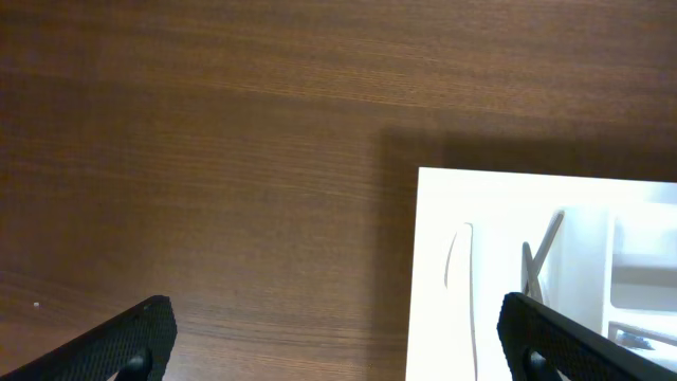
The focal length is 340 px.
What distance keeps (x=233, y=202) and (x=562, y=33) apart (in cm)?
39.3

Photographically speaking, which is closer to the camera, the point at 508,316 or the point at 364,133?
the point at 508,316

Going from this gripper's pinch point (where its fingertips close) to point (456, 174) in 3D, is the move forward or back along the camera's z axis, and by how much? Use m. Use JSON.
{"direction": "forward", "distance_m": 0.219}

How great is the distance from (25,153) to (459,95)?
1.579 ft

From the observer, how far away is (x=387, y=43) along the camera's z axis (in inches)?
14.42

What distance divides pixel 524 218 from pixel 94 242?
0.463 meters

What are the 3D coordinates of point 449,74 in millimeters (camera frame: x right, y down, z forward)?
(116, -124, 363)

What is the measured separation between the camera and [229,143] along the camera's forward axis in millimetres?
371

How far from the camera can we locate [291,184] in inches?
14.50

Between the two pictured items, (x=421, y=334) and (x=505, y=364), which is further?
(x=505, y=364)

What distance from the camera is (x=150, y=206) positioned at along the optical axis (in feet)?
1.226

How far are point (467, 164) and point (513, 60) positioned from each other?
121 mm

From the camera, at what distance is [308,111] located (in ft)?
1.209

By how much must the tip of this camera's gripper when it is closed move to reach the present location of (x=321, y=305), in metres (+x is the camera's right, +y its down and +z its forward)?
(-0.019, 0.088, 0.270)

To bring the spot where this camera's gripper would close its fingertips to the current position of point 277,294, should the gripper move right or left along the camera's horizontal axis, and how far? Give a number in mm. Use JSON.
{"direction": "left", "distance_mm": 65}

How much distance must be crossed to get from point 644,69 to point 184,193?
1.656ft

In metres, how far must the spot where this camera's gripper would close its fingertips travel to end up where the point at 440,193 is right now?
0.243

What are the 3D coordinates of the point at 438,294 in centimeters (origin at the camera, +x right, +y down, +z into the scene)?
(10.3, 10.8, 35.8)

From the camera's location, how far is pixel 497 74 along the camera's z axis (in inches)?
14.23

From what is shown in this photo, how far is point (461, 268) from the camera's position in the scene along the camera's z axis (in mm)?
357

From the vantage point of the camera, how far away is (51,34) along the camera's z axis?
380 mm

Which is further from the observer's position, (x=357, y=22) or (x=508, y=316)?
(x=357, y=22)

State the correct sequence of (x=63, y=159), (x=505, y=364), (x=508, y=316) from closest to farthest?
(x=508, y=316) → (x=505, y=364) → (x=63, y=159)

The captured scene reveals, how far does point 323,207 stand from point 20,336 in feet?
1.197

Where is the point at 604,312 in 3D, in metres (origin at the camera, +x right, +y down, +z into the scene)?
(0.241, 0.110, 0.309)

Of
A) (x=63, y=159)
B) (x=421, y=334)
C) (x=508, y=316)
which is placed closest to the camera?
(x=508, y=316)

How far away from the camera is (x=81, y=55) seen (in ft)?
1.242
